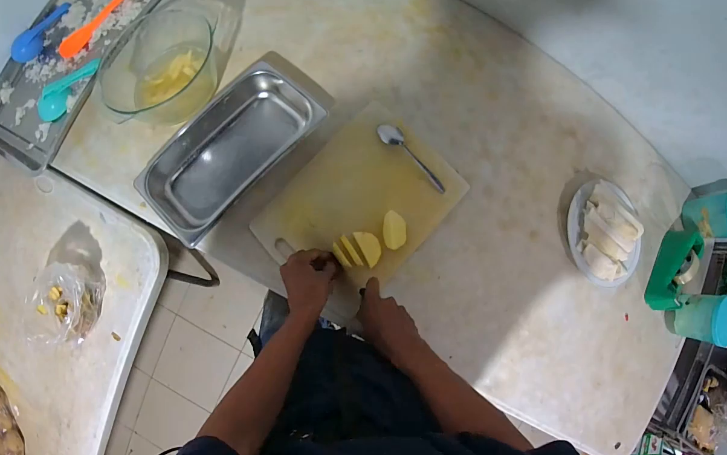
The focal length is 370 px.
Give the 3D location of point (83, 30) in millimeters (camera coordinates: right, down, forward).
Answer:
(-657, -535, 632)

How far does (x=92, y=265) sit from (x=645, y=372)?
1276 millimetres

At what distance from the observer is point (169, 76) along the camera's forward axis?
2.065 feet

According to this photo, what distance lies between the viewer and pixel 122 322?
59.5 centimetres

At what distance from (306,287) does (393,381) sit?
0.603ft

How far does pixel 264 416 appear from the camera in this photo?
1.217 ft

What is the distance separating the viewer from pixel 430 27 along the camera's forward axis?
0.722 meters

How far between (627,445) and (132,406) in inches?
70.84

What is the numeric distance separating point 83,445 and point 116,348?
0.947 feet

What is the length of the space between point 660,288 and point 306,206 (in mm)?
860

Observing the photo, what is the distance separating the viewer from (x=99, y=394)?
57.2 centimetres

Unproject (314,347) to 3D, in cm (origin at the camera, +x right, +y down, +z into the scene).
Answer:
(-7.2, 17.8, 53.1)

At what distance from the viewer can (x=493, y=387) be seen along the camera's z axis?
64.1cm

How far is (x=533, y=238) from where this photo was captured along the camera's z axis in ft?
2.267

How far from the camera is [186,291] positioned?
1.348 m

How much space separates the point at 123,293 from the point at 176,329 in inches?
32.53

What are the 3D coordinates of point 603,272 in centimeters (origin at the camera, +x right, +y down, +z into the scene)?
(51.0, 6.9, 66.7)

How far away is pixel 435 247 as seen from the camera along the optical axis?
0.668 m
